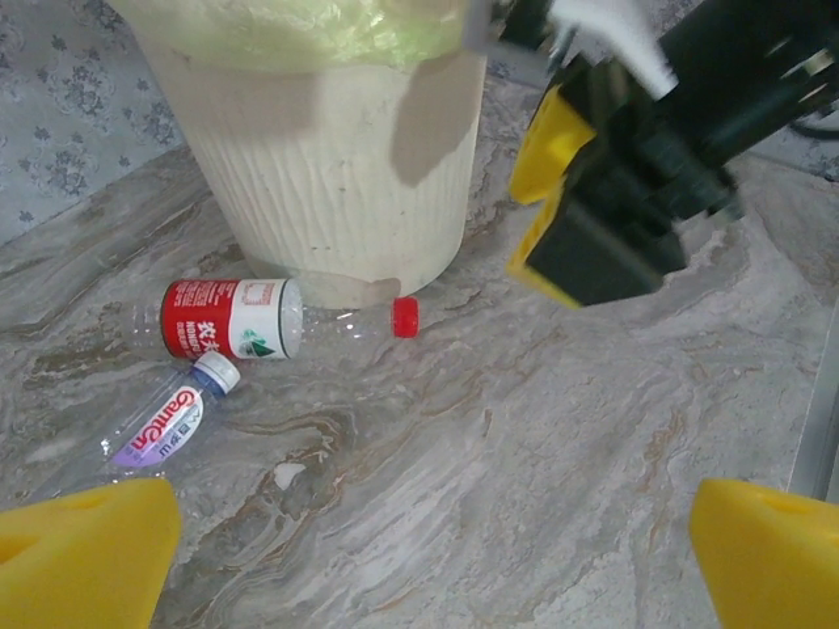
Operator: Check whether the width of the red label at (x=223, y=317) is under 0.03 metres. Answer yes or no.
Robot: no
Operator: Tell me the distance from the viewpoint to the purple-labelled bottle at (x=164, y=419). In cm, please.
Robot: 33.2 centimetres
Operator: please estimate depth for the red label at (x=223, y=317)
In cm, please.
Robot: 37.8 centimetres
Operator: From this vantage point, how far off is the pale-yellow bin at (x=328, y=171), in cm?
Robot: 33.3 centimetres
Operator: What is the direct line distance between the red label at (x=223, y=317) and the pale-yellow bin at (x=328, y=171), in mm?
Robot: 136 millimetres
